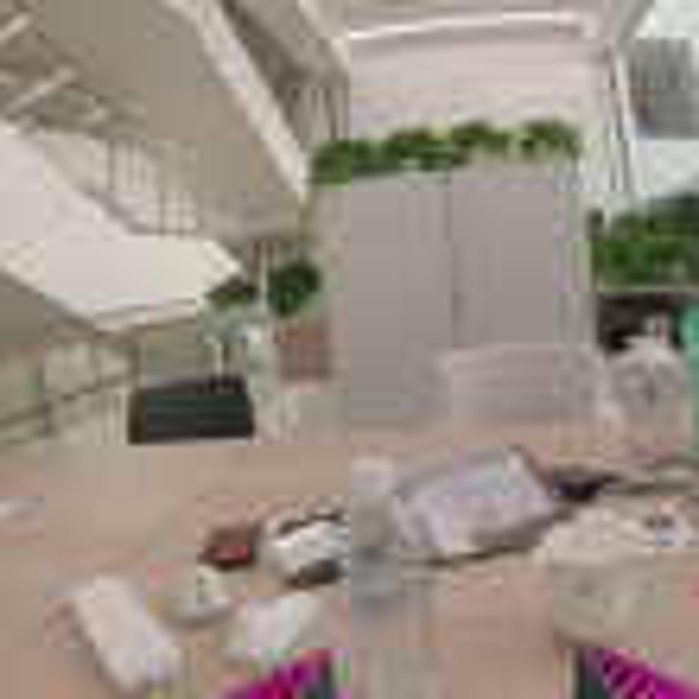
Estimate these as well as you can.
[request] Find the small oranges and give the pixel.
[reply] not in this picture
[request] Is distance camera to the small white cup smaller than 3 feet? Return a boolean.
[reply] true
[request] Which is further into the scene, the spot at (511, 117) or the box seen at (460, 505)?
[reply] the spot at (511, 117)
